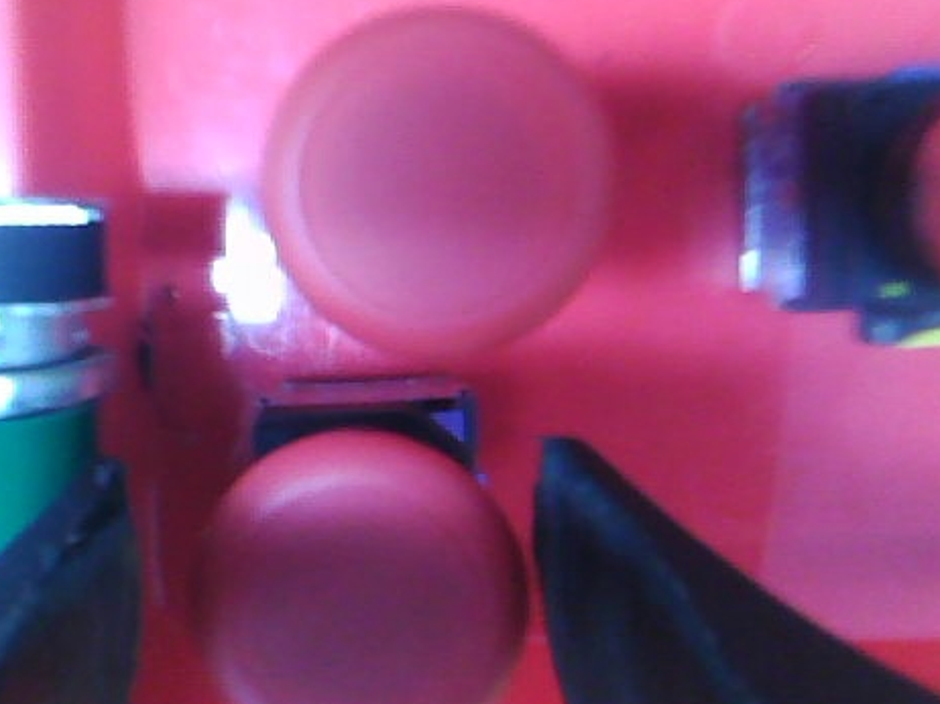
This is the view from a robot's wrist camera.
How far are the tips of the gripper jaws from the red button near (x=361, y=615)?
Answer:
11 mm
